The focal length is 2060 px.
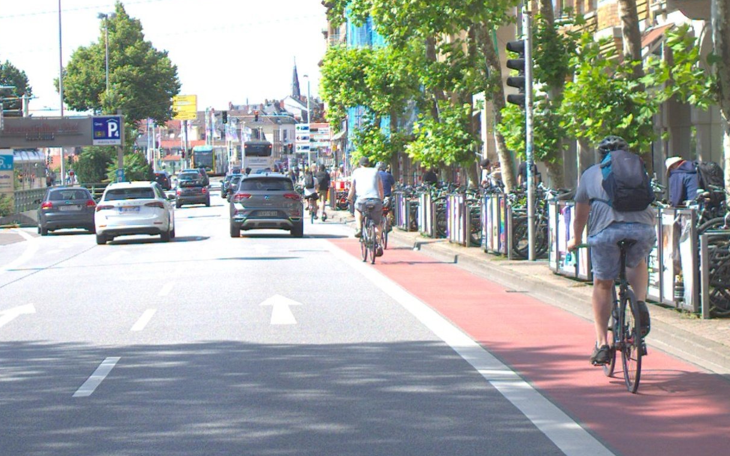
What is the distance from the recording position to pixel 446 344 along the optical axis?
17.7m

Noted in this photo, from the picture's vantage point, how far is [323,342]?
700 inches

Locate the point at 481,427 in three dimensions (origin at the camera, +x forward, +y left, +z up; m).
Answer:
(12.11, -0.68, -1.16)

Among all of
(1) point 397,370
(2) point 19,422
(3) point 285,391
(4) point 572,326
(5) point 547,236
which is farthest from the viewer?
(5) point 547,236

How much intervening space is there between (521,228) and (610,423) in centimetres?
2056

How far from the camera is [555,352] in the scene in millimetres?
16609

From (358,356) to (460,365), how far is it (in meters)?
1.10

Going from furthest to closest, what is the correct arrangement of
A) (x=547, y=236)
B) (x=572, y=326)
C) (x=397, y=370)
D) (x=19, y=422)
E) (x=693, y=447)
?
(x=547, y=236)
(x=572, y=326)
(x=397, y=370)
(x=19, y=422)
(x=693, y=447)

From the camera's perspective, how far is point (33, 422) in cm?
1231

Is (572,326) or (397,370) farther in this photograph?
(572,326)

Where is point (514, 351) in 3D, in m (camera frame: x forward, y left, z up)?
(16.63, -1.20, -0.99)

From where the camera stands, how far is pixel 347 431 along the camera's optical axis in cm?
1163

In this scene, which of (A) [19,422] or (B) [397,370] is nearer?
(A) [19,422]

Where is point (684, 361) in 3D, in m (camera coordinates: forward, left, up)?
(15.76, -2.43, -1.01)

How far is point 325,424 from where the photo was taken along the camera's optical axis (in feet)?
39.5

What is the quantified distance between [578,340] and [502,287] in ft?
28.2

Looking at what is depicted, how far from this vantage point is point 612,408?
1296cm

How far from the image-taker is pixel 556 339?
707 inches

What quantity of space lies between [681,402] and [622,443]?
6.59 ft

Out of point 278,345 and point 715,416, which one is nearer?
point 715,416

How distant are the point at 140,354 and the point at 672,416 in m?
5.64

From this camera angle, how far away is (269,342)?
1780 centimetres

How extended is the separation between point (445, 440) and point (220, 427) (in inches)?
56.8
